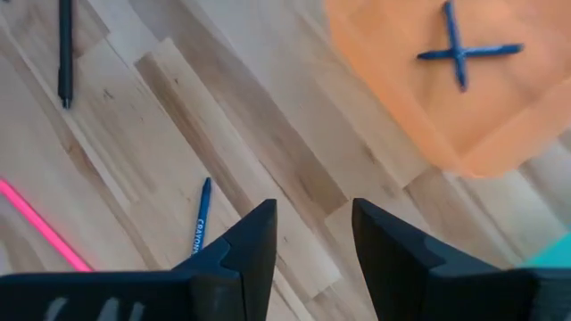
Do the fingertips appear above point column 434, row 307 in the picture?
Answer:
Yes.
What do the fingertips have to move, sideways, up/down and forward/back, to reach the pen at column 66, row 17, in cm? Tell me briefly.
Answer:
23.7 centimetres left, 9.0 centimetres up and 22.2 centimetres forward, gripper frame.
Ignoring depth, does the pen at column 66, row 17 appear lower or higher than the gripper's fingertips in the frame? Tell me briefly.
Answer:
The pen at column 66, row 17 is higher in the frame.
